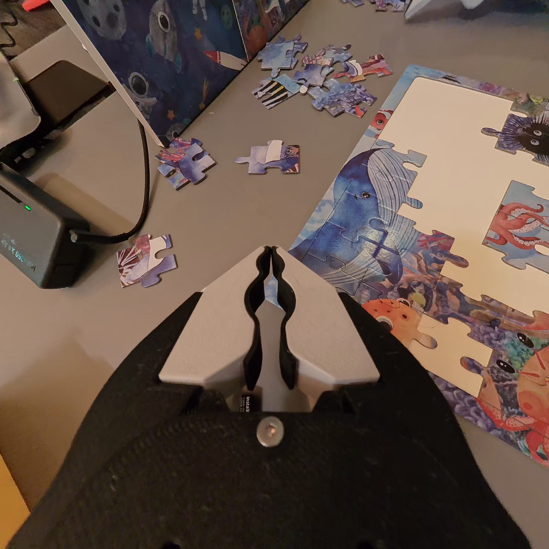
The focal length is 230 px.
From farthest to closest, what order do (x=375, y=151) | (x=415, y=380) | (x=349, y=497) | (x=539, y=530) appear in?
(x=375, y=151), (x=539, y=530), (x=415, y=380), (x=349, y=497)

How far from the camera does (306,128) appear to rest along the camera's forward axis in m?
0.23

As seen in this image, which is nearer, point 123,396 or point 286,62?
point 123,396

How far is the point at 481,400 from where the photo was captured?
145 mm

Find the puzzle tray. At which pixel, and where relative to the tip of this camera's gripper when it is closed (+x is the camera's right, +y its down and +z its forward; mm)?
(451,154), offset (160, -94, 55)

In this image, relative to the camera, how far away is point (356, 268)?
179 millimetres

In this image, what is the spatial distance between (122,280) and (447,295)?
0.826ft

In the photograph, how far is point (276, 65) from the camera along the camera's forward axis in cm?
26.3

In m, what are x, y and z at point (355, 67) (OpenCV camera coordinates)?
(0.090, -0.230, 0.257)

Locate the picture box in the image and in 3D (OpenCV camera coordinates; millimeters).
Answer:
[154, 59], at (-101, -181, 194)

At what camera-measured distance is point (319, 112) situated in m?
0.24

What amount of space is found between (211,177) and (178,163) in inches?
1.43

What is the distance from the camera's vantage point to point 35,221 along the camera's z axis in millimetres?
170

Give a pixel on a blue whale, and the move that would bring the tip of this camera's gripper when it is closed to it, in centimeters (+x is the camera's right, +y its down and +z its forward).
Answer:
(362,208), offset (7.5, -4.2, 4.4)

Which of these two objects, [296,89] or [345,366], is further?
[296,89]

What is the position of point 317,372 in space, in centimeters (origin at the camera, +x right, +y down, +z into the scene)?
(1.3, 2.8, 6.7)

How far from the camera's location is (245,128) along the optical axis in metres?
0.24

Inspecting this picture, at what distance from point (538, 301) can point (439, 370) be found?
89 mm

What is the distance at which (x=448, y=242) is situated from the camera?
0.18 metres

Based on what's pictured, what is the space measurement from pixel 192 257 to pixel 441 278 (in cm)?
19.5
